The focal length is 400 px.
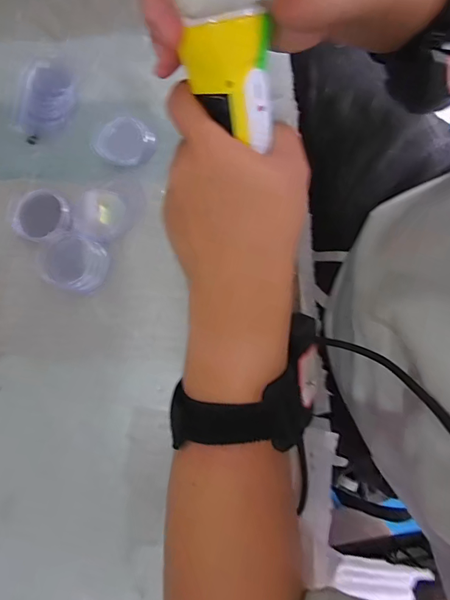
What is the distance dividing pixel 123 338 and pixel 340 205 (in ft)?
0.912

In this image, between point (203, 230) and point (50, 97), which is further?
point (50, 97)

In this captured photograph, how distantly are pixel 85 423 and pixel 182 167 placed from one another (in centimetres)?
22.1

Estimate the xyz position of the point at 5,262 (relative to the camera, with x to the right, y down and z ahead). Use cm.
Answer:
(-18.4, -3.4, 32.5)

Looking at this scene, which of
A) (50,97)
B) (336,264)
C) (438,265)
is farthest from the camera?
(336,264)

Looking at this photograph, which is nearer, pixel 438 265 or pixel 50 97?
pixel 438 265

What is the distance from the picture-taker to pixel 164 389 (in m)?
0.334

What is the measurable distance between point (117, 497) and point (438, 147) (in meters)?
0.453

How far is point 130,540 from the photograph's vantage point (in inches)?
12.65

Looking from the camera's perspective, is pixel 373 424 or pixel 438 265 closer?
pixel 438 265

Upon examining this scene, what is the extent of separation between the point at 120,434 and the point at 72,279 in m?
0.126

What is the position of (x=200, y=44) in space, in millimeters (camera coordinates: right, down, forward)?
(-13, -133, 188)

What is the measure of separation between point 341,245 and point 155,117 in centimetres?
23.9

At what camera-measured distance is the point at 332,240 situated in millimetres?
449

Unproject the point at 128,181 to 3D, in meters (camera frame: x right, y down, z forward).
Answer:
(-0.086, -0.107, 0.338)

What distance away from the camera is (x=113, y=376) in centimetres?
33.1

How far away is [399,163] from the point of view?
0.429 metres

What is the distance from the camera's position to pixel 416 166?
42.6cm

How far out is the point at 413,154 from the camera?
42.7 centimetres

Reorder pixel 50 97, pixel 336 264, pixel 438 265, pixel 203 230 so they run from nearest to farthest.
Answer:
1. pixel 203 230
2. pixel 438 265
3. pixel 50 97
4. pixel 336 264

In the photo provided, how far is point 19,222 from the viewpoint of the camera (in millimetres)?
324

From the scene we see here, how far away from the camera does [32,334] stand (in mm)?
325

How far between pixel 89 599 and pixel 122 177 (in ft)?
1.022
